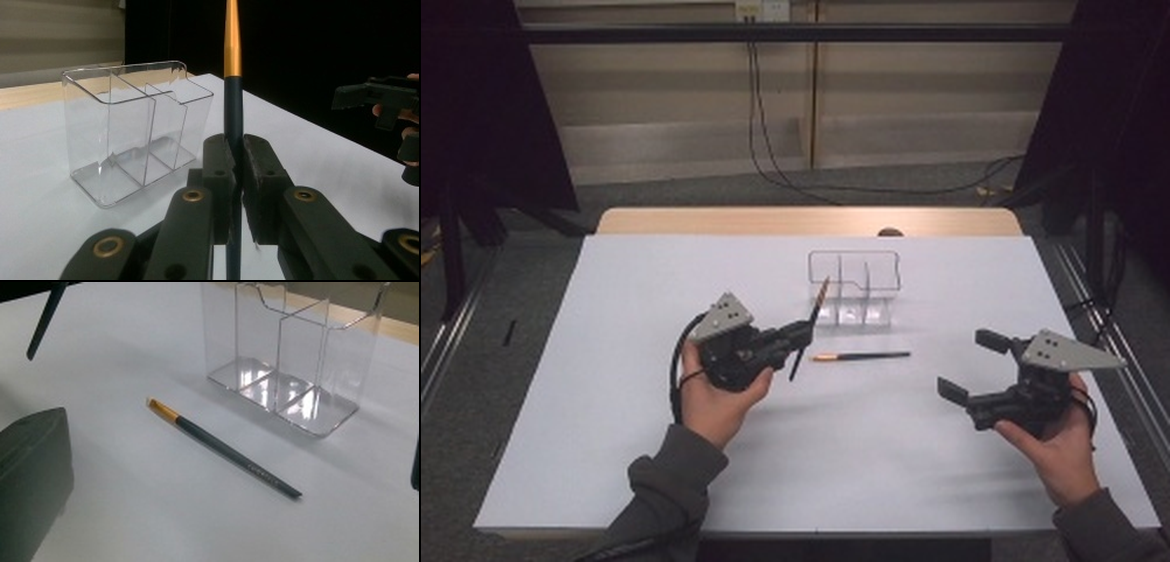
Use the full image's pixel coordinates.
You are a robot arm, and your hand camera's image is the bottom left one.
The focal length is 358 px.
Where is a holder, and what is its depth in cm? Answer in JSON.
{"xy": [291, 340], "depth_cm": 23.7}
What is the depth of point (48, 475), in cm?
7.5
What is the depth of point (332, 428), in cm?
26.0
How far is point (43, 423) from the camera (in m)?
0.077
